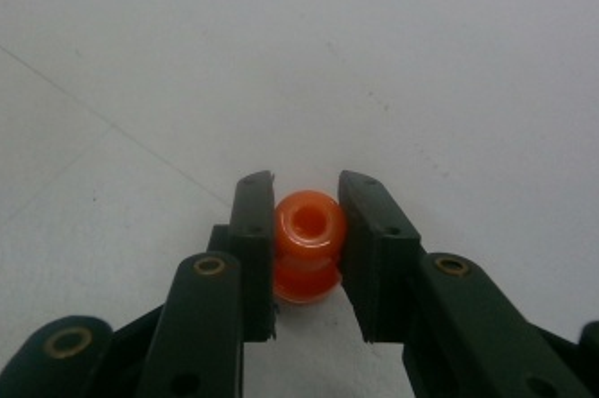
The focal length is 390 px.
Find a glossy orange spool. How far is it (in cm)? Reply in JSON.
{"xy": [311, 223], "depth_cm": 9.4}
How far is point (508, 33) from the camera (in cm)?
17.6
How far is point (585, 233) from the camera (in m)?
0.133
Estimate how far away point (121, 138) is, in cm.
14.9
